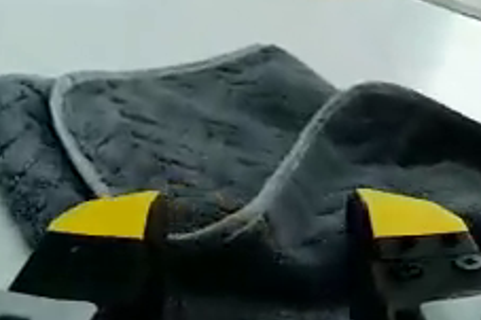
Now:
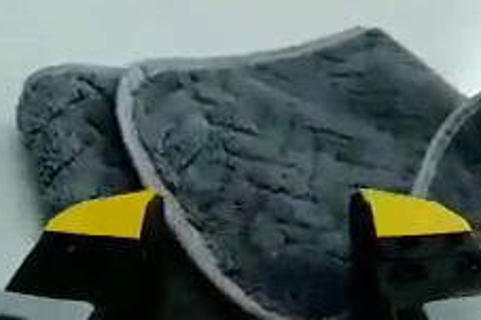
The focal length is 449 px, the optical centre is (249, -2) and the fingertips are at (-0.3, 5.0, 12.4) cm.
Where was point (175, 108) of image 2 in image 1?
[96, 107]
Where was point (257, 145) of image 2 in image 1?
[158, 131]
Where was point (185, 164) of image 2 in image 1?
[99, 143]
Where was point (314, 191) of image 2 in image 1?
[203, 164]
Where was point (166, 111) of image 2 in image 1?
[89, 108]
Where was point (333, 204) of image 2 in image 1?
[221, 176]
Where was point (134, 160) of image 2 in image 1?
[63, 140]
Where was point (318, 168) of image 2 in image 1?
[208, 149]
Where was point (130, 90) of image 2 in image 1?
[60, 93]
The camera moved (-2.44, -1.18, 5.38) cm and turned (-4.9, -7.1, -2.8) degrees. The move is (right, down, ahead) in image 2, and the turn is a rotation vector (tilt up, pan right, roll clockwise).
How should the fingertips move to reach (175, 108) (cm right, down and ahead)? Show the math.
In image 1: (96, 107)
Lens distortion: too large to triangulate
Depth ~ 18.6 cm
Right of the camera = (x - centre x) * depth / focal length = (175 - 249) * 18.6 / 449 = -3.1 cm
Down from the camera = (y - centre y) * depth / focal length = (108 - (-2)) * 18.6 / 449 = 4.6 cm
Offset = (right, down, depth) - fingertips = (-3.1, 4.6, 18.6) - (-0.3, 5.0, 12.4) = (-2.8, -0.4, 6.2) cm
Would the fingertips close on that exact spot? no
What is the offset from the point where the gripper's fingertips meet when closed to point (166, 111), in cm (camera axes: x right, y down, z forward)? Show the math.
In image 1: (89, 108)
Lens distortion: too large to triangulate
Depth ~ 18.2 cm
Right of the camera ~ -3.5 cm
Down from the camera ~ 4.8 cm
Offset = (right, down, depth) - fingertips = (-3.5, 4.8, 18.2) - (-0.3, 5.0, 12.4) = (-3.2, -0.2, 5.8) cm
Would the fingertips close on that exact spot? no
